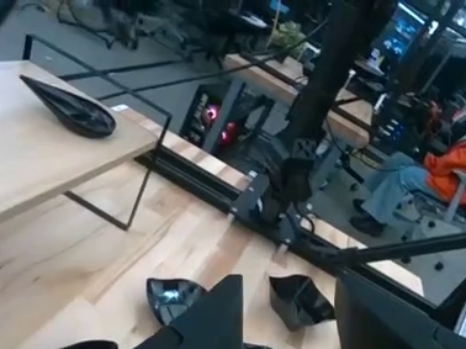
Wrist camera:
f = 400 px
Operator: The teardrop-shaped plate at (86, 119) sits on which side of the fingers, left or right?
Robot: Left
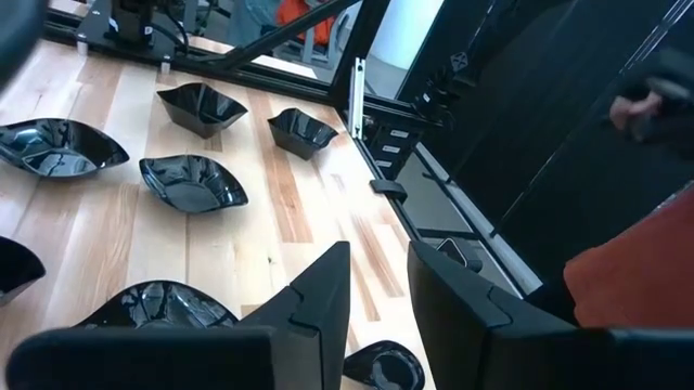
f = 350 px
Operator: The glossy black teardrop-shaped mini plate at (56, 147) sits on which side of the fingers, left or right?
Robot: Left
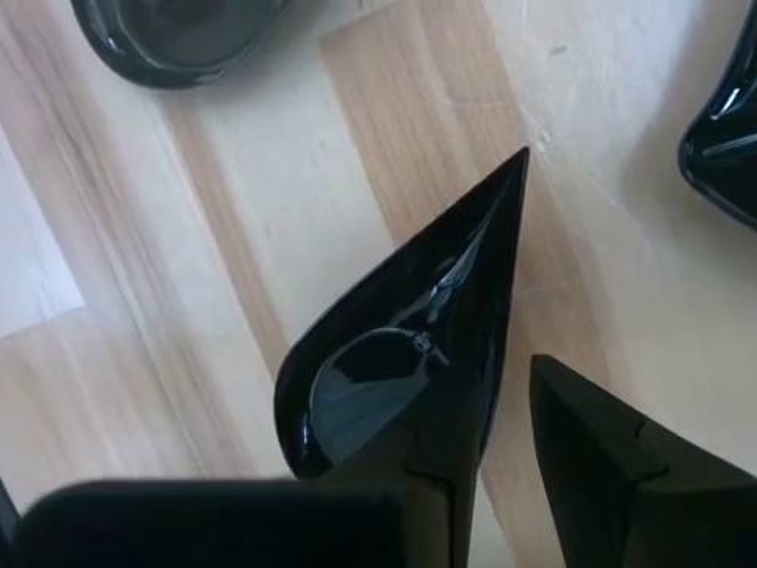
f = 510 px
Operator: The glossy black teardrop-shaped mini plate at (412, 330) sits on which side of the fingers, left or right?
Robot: Left
